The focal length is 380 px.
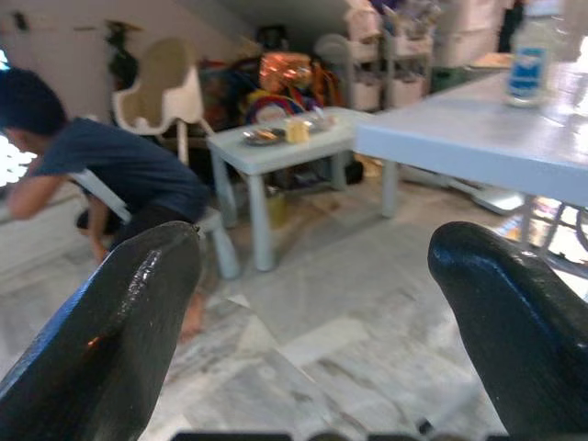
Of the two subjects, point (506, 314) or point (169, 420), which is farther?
point (169, 420)

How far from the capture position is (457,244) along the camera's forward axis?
0.089 m

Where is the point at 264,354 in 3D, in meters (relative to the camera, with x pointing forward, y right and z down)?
(1.117, -0.096, 0.402)

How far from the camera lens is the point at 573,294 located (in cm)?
6.7

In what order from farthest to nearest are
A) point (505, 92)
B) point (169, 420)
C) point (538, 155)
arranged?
point (169, 420)
point (505, 92)
point (538, 155)

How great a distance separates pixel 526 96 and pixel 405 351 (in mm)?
774

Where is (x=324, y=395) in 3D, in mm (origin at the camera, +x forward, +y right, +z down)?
(982, 74, 463)

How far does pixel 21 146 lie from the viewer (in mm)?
1014

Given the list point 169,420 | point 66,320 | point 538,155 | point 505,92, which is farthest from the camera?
point 169,420

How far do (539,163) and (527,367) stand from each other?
387 mm

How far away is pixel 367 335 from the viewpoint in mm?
1142

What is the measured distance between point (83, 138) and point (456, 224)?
1.123 meters

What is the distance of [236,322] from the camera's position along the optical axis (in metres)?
1.243

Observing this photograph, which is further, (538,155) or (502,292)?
(538,155)

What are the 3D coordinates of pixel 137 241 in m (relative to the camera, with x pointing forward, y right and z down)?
(0.080, -0.034, 0.005)

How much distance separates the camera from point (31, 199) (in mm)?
954

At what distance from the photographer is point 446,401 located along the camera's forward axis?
0.935m

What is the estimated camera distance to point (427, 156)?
0.472 meters

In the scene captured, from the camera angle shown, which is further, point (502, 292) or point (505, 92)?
point (505, 92)

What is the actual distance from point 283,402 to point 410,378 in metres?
0.344

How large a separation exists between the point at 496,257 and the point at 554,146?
42.7 centimetres

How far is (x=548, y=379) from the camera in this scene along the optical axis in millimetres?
64

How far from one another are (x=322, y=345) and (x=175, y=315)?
1.102m
